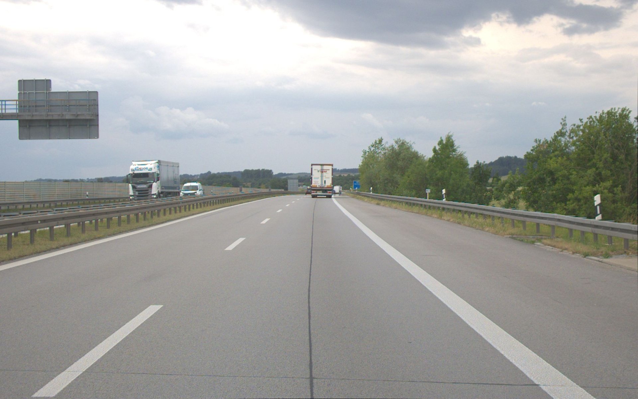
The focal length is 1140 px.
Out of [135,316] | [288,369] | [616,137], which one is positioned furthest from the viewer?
[616,137]

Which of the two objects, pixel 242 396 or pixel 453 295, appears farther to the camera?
pixel 453 295

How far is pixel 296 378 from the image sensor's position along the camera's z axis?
8.84 m

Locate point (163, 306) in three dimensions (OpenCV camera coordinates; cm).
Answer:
(-186, 133, 1380)

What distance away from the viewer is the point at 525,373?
29.9 feet

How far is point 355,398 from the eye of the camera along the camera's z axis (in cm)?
800

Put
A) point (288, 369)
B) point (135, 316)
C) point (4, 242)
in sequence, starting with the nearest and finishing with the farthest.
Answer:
point (288, 369) → point (135, 316) → point (4, 242)

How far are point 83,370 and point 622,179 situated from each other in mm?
35412

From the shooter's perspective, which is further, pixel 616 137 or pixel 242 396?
pixel 616 137

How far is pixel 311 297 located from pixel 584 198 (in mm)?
29027

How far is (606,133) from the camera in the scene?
1665 inches

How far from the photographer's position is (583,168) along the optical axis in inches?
1654

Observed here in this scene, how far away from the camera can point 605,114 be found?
142ft

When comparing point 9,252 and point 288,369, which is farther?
point 9,252

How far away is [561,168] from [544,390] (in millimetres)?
35476

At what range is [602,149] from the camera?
4276cm

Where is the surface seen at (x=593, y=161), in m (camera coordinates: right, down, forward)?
(10.37, -1.28, 42.57)

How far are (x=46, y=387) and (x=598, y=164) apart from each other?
120 ft

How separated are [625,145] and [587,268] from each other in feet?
74.3

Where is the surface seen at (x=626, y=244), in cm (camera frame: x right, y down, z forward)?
(693, 109, 2544)

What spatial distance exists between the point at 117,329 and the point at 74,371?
2.60 metres

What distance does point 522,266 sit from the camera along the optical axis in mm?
21048

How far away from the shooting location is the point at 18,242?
25.3 meters
